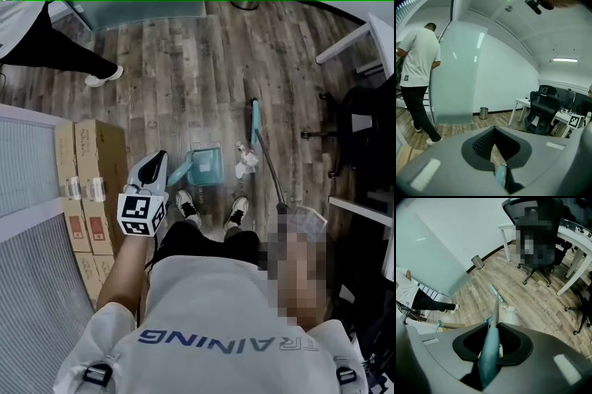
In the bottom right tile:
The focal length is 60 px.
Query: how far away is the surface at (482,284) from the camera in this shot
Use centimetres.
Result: 116 centimetres
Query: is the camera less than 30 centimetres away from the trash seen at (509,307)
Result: no
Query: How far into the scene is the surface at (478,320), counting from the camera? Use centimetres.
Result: 88 centimetres
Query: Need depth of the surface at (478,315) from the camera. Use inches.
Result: 36 inches
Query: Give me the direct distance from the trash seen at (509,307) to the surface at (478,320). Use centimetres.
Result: 53 centimetres
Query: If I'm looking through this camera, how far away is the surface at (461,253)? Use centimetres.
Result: 106 centimetres
